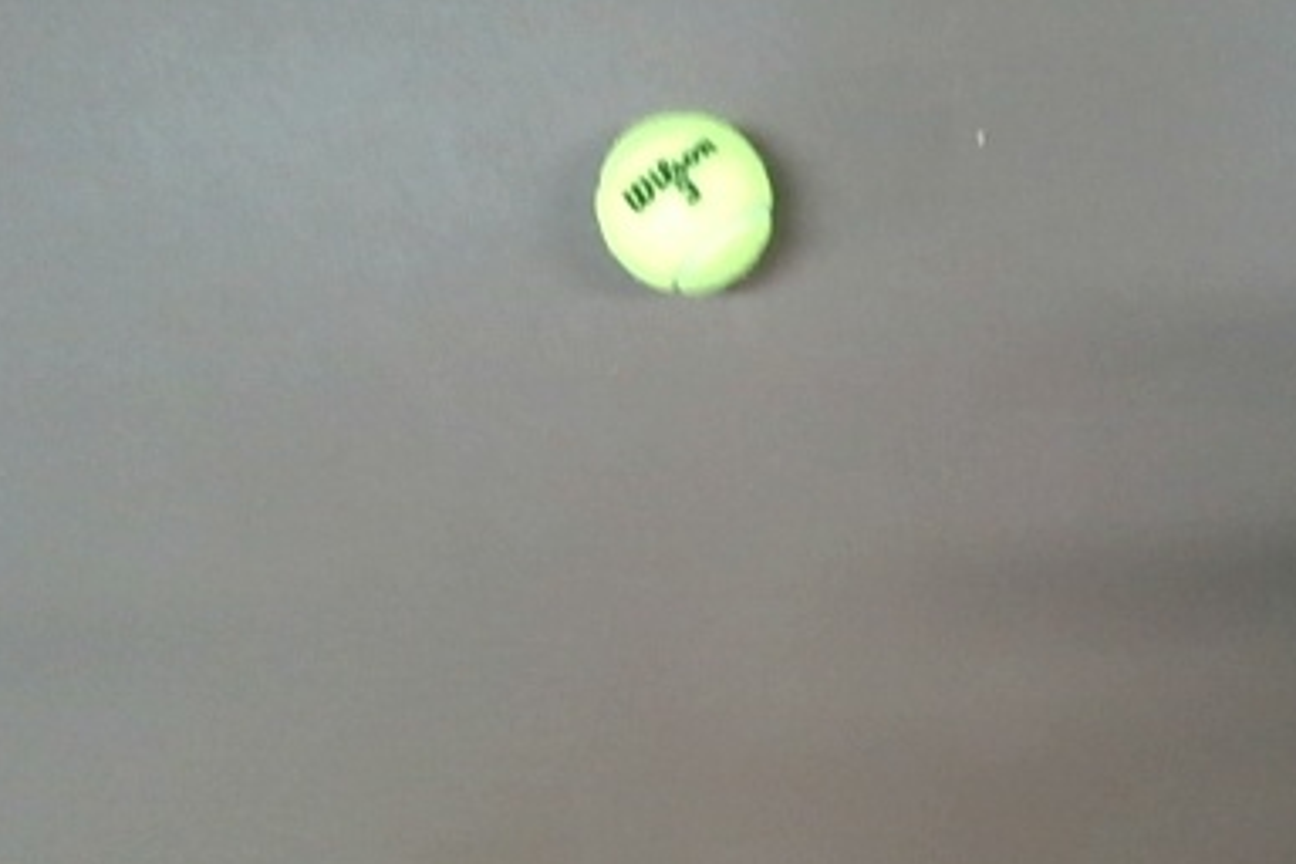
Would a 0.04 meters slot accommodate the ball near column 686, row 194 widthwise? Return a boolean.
False
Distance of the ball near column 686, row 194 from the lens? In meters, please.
About 0.488 meters
